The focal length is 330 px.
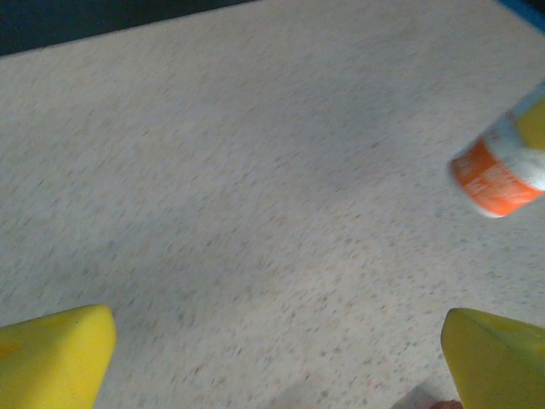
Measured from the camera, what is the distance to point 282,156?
1.100ft

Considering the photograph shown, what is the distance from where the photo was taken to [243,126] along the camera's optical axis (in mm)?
349

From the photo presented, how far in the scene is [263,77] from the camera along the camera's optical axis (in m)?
0.391

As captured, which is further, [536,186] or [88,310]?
[536,186]

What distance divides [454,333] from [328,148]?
0.902 feet

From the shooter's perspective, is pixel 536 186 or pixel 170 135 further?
pixel 170 135

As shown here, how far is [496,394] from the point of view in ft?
0.238

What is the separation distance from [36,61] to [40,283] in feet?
0.854

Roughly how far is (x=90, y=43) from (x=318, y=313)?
1.297 ft

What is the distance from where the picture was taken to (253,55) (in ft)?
1.341

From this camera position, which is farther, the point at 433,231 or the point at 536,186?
the point at 433,231

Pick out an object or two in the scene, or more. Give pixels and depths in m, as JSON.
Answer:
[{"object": "bottle", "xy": [501, 169], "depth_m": 0.167}]

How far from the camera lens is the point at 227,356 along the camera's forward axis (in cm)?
23.9

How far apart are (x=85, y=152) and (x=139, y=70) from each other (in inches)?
4.85

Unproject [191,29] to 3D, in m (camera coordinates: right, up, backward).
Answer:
(-0.104, 0.223, -0.421)

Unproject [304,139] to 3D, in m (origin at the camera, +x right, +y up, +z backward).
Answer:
(0.034, 0.068, -0.350)

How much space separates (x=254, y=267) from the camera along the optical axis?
0.275 metres

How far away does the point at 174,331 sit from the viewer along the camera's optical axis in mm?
244
